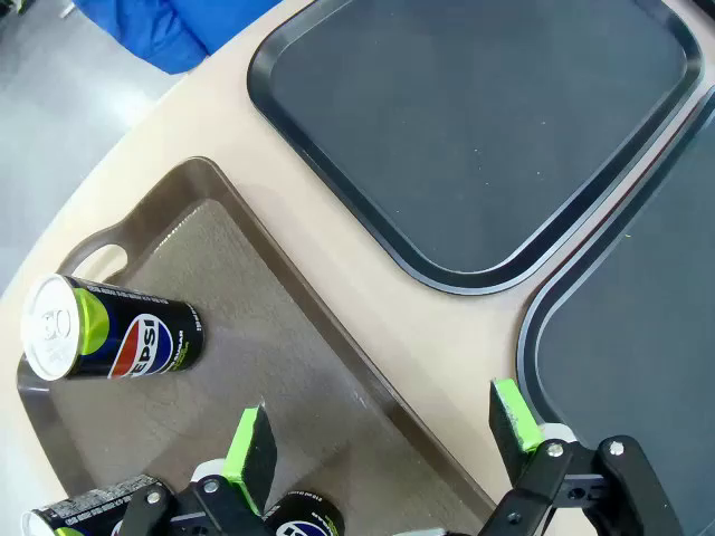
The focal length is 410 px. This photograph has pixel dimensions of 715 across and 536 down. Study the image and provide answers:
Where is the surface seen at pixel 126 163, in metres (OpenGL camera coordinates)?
(-0.197, 0.093, -0.299)

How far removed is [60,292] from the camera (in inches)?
5.85

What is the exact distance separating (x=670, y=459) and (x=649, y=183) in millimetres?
193

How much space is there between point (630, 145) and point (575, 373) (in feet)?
0.534

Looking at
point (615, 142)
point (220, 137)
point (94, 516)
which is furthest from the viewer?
point (220, 137)

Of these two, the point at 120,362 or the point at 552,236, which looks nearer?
the point at 120,362

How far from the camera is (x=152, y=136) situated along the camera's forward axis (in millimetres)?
297

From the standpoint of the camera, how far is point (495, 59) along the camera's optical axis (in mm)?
254

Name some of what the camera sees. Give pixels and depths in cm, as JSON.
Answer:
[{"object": "brown tray", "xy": [263, 295], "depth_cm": 25.7}, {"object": "cans", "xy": [113, 341], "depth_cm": 16.8}]

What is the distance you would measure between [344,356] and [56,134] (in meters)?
1.709

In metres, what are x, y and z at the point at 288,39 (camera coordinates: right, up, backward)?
(-0.055, 0.185, -0.282)

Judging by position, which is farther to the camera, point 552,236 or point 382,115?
point 382,115

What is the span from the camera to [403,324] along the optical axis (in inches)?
9.56

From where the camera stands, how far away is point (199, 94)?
0.969 feet

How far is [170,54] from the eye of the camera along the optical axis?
0.348 meters

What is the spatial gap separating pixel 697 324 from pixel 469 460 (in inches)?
7.25

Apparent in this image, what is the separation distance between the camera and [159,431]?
25.6 cm

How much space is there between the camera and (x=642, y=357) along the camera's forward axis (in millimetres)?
212
